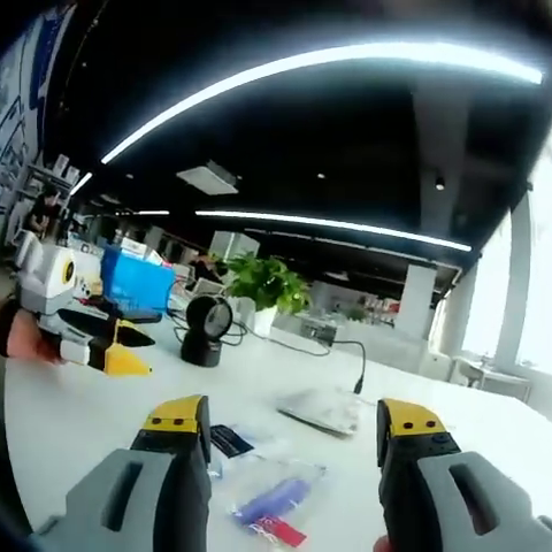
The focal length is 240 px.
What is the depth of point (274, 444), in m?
0.239
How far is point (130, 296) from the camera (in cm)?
56.4
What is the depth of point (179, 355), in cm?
41.6
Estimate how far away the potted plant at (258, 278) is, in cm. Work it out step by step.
True size: about 26.8 cm
Endpoints: (241, 255), (282, 310)
Size in pixels = sqrt((282 - 241)^2 + (310 - 255)^2) = 69 px
Depth = focal length * true size / size in pixels = 240 * 26.8 / 69 = 93.2 cm
